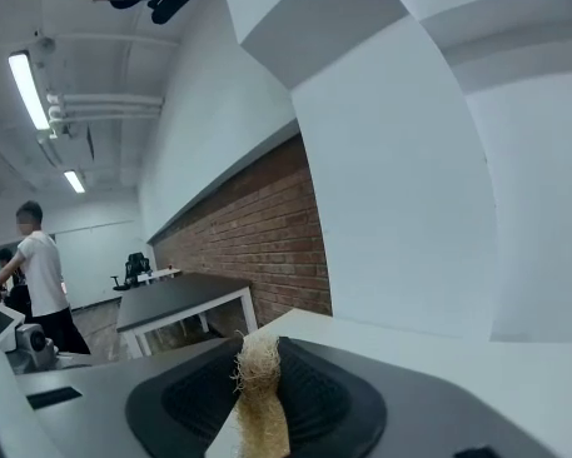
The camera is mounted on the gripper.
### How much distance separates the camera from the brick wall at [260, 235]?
1004 millimeters.

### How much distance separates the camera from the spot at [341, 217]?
478 millimeters.

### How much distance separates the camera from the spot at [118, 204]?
3754 millimeters.

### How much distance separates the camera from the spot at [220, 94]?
860 millimeters.

